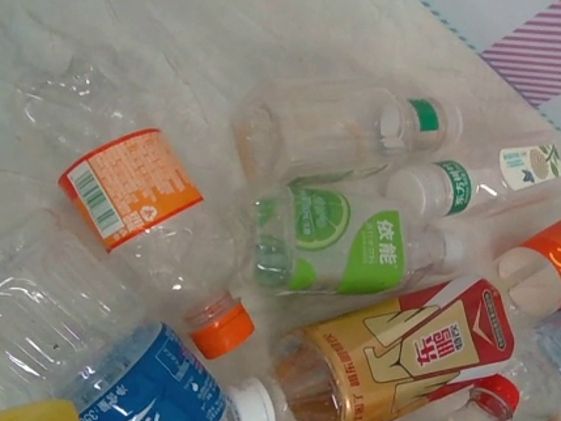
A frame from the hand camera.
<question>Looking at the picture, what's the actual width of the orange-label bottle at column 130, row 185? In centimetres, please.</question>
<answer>4.8</answer>
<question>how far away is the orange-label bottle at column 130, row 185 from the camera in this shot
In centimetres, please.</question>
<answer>22.5</answer>
